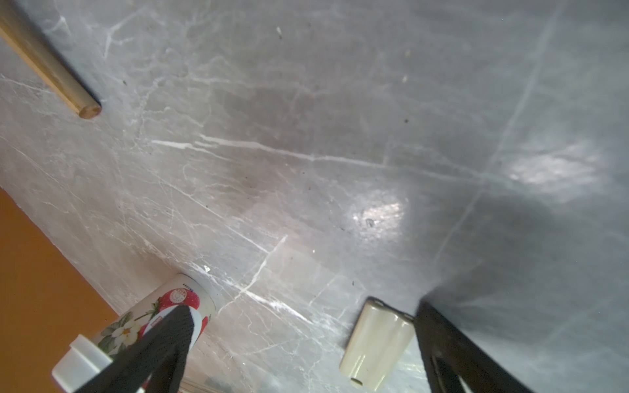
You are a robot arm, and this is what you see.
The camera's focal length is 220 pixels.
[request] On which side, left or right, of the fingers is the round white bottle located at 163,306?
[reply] Left
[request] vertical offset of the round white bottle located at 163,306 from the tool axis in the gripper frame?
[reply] Down 2.2 in
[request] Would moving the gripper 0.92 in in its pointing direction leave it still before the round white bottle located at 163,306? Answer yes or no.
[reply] Yes
